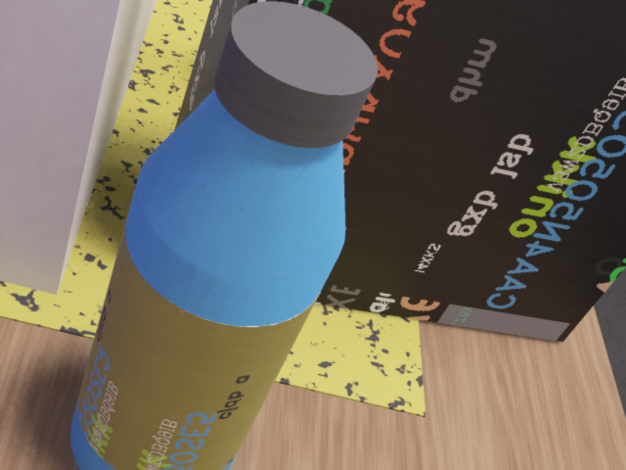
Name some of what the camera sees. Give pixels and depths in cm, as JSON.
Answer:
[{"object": "bottle", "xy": [225, 248], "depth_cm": 18.1}]

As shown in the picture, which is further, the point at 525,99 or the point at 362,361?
the point at 362,361

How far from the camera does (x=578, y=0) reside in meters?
0.243

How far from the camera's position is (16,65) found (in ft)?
0.755

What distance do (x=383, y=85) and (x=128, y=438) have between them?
0.394 ft

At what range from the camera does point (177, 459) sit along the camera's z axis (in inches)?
9.06

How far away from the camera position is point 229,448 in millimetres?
238

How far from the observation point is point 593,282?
330mm

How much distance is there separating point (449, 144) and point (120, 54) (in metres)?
0.105

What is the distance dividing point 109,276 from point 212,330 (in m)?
0.117

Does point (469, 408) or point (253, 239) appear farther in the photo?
point (469, 408)

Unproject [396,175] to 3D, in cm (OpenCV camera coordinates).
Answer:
(2.6, -1.9, 28.3)

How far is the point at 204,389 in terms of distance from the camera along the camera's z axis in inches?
8.24

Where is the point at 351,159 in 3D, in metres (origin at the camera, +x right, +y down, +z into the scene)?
(0.012, -0.023, 0.276)

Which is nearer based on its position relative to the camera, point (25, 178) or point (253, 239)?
point (253, 239)

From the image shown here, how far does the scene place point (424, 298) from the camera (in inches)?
12.87

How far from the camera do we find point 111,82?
0.887ft
